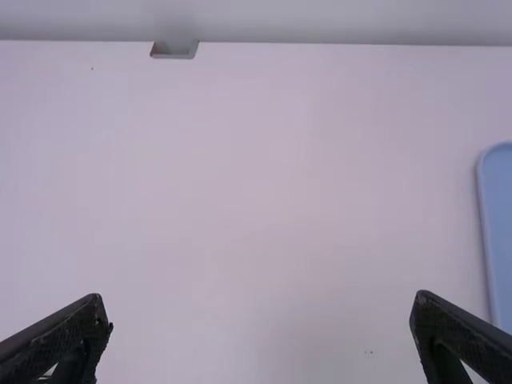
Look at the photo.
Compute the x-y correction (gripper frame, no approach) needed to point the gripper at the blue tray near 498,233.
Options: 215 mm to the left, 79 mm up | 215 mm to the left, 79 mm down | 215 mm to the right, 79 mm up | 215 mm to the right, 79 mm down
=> 215 mm to the right, 79 mm down
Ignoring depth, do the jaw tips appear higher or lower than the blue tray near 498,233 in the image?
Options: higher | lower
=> lower
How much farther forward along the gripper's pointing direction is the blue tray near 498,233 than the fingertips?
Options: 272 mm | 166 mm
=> 166 mm
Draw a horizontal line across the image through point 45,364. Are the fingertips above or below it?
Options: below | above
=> above
